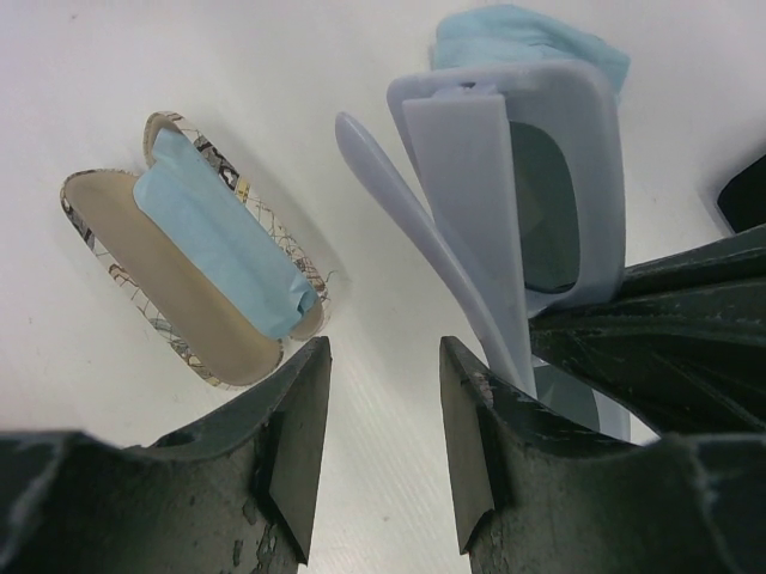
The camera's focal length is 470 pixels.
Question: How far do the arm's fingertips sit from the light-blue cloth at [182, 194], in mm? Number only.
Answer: 210

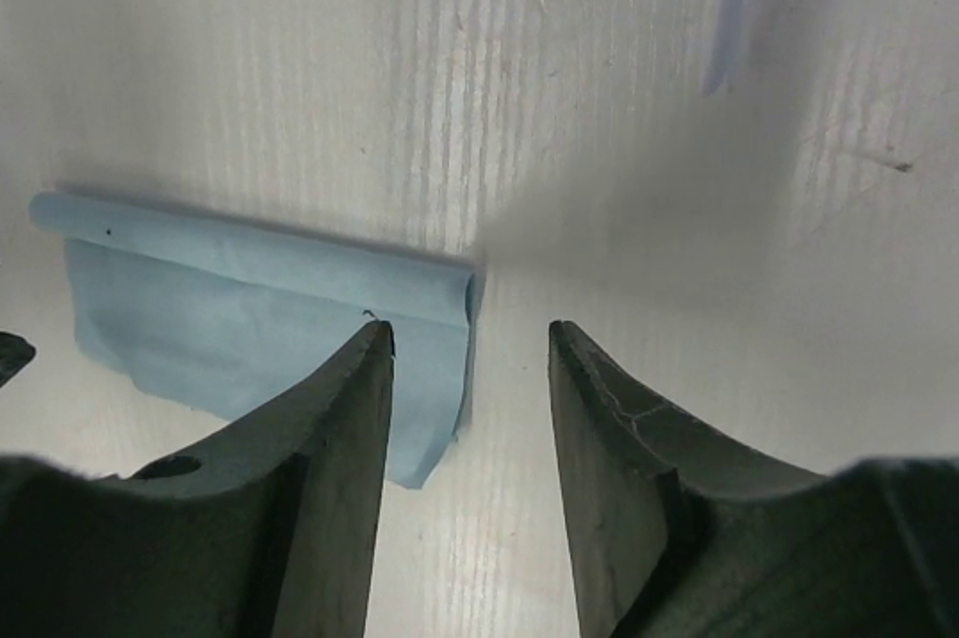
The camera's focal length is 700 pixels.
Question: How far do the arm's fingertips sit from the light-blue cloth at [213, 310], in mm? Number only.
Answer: 96

